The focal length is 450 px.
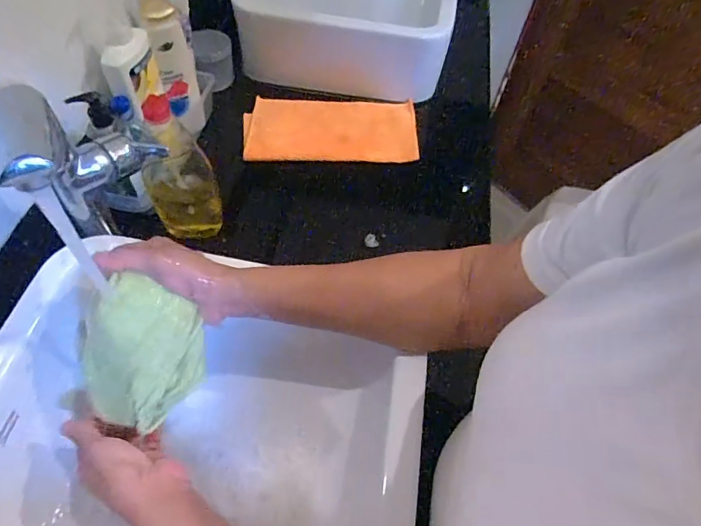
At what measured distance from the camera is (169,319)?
37.8 centimetres

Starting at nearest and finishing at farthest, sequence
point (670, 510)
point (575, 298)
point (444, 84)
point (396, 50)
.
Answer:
point (670, 510), point (575, 298), point (396, 50), point (444, 84)

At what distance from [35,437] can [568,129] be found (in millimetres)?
776

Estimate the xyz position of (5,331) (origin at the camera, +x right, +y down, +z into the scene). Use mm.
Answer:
(-318, 63, 394)

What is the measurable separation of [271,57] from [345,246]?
0.36m

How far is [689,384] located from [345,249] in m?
0.68

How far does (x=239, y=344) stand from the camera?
521 mm

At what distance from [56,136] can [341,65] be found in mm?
521

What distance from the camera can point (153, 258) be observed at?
37.4 cm

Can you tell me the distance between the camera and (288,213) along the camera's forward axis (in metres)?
0.81

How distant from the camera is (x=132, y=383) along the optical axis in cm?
36.7

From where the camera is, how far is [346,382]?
488 millimetres

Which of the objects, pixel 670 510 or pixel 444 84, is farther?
pixel 444 84

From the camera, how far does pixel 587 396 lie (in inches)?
9.13

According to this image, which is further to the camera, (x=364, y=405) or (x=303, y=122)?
(x=303, y=122)

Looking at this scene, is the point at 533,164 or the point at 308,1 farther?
the point at 308,1

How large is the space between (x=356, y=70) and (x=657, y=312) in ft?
2.27

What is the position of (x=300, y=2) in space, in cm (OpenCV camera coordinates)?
(-11.4, -58.3, 100.6)

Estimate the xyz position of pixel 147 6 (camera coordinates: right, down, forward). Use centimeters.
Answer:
(-27.5, -34.8, 59.4)

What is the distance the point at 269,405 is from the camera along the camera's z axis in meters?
0.49

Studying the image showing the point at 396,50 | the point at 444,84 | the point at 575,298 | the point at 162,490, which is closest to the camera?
the point at 575,298

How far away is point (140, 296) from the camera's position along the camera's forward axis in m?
0.37

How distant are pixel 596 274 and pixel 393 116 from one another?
627mm
